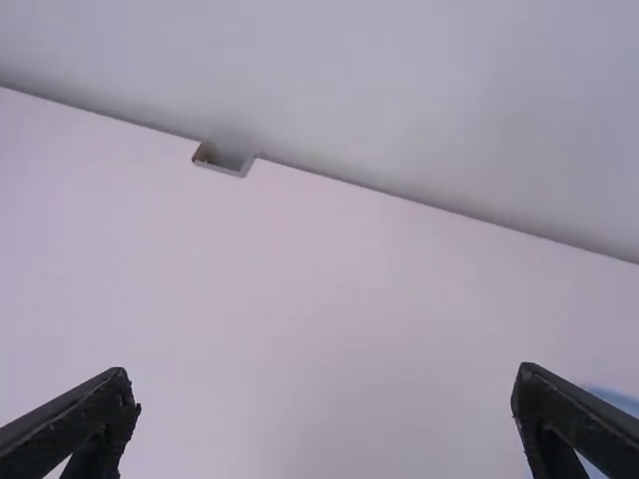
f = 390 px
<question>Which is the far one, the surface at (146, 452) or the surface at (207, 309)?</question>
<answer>The surface at (207, 309).</answer>
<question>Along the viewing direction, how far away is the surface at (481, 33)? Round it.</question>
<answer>~0.28 metres.</answer>
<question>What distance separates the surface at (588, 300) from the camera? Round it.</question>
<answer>~0.36 metres.</answer>
